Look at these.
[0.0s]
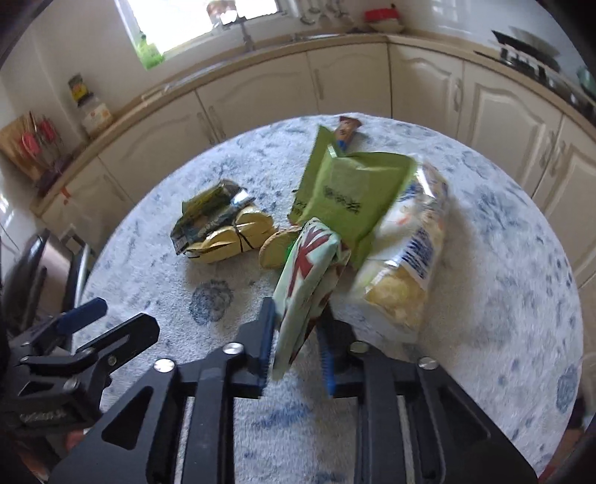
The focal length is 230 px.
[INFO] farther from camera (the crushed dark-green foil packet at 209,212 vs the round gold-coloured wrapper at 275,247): crushed dark-green foil packet
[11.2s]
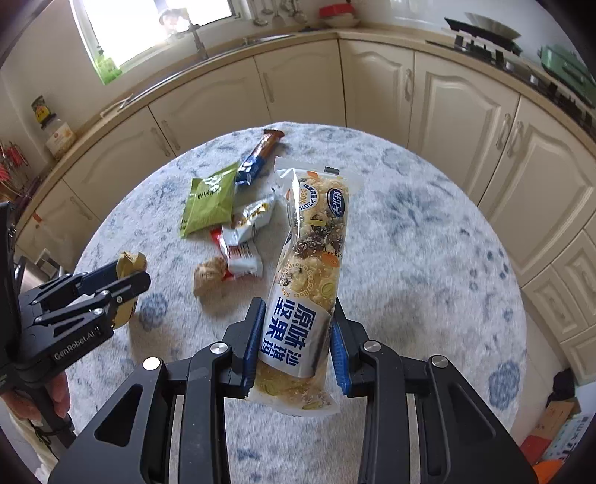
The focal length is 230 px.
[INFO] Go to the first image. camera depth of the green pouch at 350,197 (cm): 12.5
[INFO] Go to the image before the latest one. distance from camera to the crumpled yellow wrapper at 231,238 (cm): 16.5
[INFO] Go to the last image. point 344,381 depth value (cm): 6.7
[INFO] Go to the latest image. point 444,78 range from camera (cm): 47.8
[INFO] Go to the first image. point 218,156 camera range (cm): 29.5
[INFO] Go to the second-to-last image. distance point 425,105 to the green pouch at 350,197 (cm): 100.0
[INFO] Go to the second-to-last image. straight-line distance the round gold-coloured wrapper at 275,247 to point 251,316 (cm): 5.0
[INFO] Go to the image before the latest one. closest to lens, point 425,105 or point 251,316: point 251,316
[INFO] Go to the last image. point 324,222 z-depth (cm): 11.2
